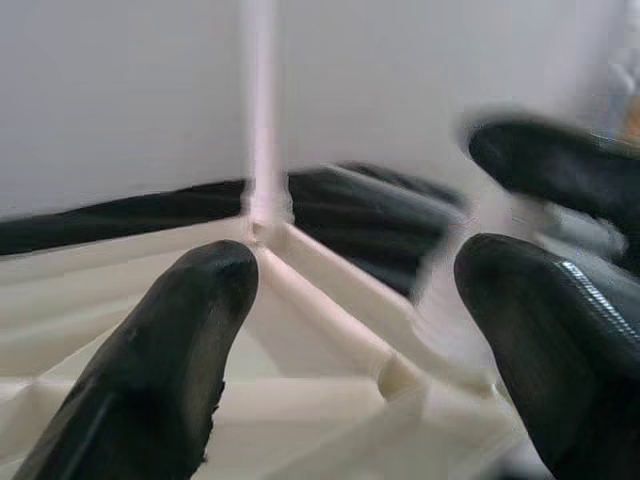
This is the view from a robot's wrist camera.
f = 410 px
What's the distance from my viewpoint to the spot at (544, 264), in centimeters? 7.4
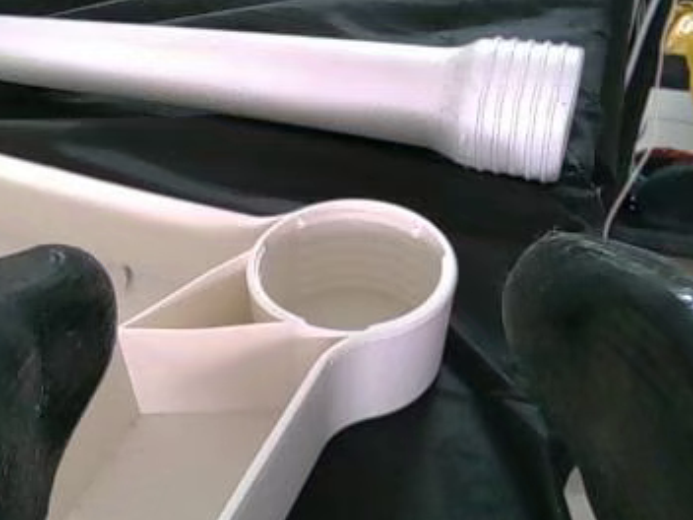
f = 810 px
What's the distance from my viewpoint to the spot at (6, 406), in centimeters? 6.5
